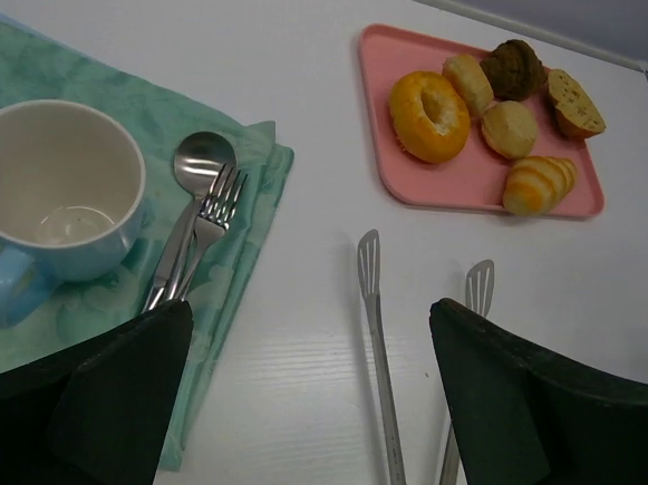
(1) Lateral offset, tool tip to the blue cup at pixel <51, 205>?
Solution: The horizontal offset in the image from the tool tip to the blue cup at pixel <51, 205> is 16.7 centimeters to the left.
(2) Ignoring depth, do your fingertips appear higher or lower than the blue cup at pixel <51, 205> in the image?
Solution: In the image, the fingertips appear lower than the blue cup at pixel <51, 205>.
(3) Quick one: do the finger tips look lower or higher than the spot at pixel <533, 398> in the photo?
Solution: In the photo, the finger tips appear higher than the spot at pixel <533, 398>.
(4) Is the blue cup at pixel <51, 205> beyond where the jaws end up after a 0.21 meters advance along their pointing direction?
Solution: no
